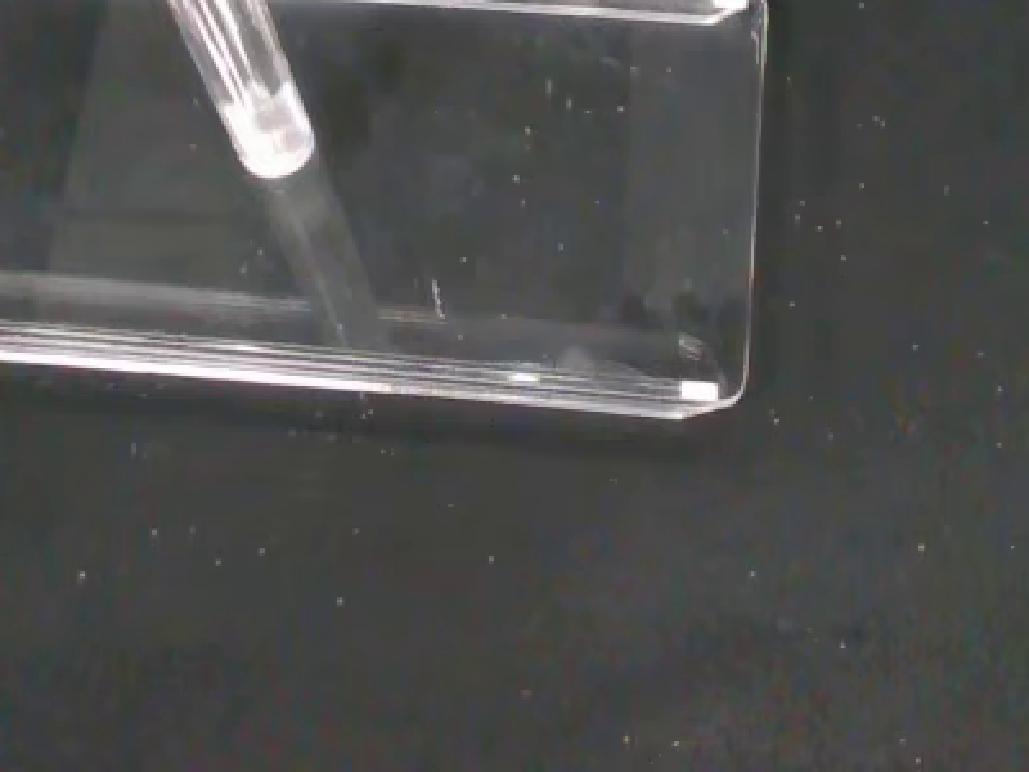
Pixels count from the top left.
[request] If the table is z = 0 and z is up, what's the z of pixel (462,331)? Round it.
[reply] 0 centimeters.
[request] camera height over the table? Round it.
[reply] 29 centimeters.
